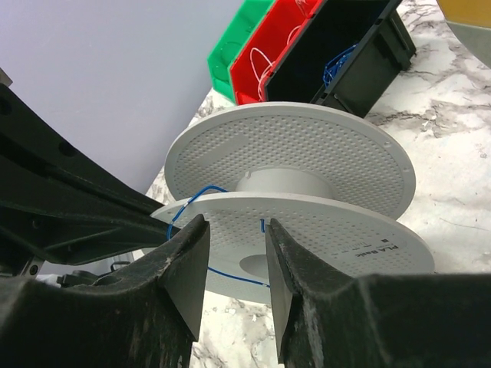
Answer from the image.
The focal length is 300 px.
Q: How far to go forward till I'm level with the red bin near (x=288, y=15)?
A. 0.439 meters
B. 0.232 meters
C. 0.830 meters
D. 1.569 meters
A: A.
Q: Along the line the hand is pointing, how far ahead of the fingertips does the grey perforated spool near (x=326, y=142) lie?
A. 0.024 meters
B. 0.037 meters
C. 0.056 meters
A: C.
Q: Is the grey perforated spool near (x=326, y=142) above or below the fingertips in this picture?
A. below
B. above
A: B.
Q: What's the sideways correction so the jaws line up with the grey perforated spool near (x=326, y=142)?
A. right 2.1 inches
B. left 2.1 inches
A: A.
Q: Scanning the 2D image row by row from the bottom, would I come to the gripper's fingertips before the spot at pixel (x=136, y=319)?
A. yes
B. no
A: B.
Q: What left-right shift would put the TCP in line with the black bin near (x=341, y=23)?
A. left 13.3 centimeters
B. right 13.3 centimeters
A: B.
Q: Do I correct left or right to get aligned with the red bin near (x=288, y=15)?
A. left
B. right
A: B.
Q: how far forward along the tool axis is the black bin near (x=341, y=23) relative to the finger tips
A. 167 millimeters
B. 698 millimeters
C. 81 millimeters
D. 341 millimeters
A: D.
